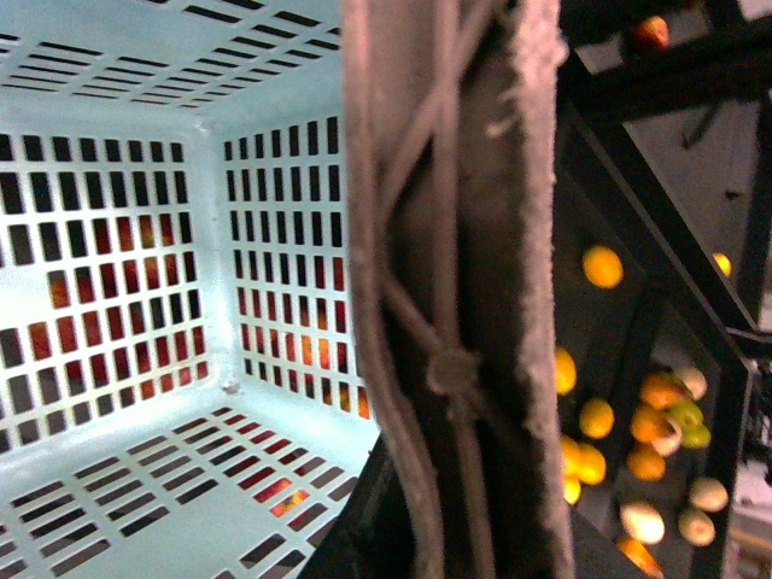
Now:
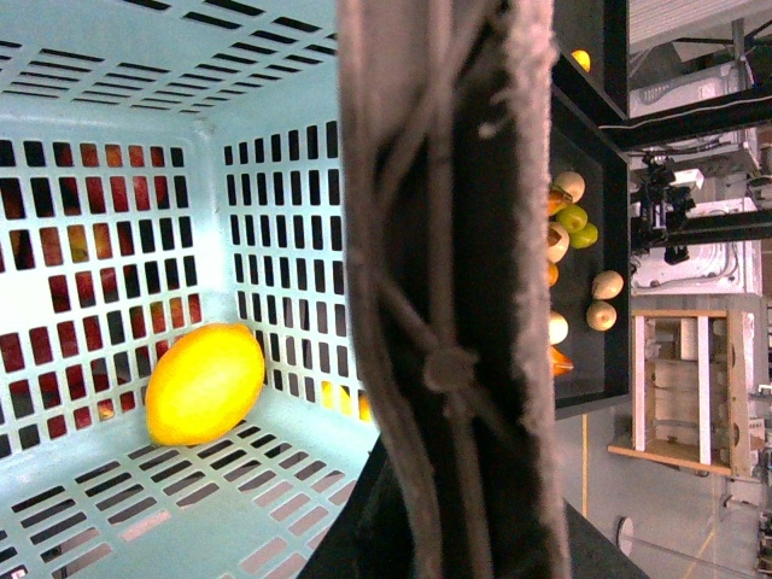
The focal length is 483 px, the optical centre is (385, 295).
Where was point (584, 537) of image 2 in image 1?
on the gripper
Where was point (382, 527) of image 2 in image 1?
on the gripper
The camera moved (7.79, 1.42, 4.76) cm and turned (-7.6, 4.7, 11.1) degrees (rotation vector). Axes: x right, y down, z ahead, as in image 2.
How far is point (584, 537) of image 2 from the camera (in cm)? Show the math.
Match in image 1: it moves with the camera, so can't triangulate
Depth by eye ≈ 5.7 cm
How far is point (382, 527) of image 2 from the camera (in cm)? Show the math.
Match in image 1: it moves with the camera, so can't triangulate
Depth by eye ≈ 5.6 cm
